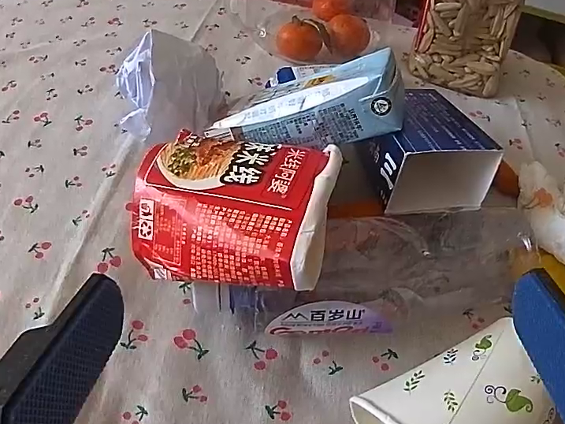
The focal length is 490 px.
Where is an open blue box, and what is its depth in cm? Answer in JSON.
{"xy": [433, 154], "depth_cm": 25.1}
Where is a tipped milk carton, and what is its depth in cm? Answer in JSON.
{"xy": [328, 100], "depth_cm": 26.5}
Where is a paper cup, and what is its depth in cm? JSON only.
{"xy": [458, 415], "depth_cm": 16.3}
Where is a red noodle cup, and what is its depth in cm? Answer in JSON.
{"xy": [229, 209], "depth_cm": 19.0}
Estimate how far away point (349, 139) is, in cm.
27.6
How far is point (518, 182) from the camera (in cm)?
31.4
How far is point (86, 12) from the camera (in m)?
0.457
